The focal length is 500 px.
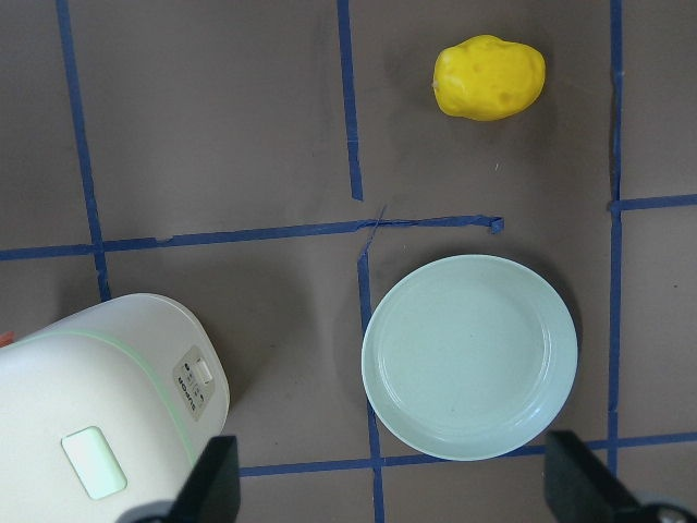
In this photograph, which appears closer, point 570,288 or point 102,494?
point 102,494

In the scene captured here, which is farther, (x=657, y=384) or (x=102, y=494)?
(x=657, y=384)

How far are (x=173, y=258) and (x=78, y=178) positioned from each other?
0.364 ft

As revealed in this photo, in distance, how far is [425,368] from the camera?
1.586ft

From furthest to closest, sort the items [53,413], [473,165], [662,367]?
[662,367] → [473,165] → [53,413]

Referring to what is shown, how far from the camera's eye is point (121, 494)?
0.310 m

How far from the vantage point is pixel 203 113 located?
44.9 centimetres

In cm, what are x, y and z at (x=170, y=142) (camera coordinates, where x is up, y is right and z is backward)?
(10.4, -16.6, -45.3)

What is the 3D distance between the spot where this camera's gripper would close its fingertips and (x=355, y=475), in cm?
38.7

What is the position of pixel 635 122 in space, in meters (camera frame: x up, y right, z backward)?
(0.122, 0.253, -0.453)

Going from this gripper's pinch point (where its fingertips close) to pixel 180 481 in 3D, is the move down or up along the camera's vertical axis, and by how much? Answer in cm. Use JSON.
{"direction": "down", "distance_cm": 8.6}

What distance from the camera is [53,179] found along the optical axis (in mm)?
458

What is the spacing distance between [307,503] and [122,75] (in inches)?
17.64

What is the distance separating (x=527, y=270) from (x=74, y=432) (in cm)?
36.8

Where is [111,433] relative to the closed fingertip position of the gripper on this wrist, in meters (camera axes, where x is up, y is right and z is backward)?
(-0.047, -0.159, -0.147)

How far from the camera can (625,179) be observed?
46.2 cm

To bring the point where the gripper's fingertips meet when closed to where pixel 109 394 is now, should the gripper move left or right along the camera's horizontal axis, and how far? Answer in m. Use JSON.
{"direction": "left", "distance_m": 0.161}

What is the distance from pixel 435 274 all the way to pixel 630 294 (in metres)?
0.192

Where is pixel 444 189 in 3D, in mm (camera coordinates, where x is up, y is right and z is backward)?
(63, 82, -462)

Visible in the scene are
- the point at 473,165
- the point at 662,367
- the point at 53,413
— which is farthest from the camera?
the point at 662,367

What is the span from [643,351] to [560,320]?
0.329ft

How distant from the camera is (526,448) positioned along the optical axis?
19.83 inches

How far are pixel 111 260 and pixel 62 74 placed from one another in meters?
0.170

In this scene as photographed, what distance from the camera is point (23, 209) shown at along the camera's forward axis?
46.3 cm

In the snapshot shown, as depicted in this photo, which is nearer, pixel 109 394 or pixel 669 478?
pixel 109 394

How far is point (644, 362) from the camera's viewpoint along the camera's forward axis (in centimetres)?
49.3

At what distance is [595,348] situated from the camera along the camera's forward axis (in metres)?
0.490
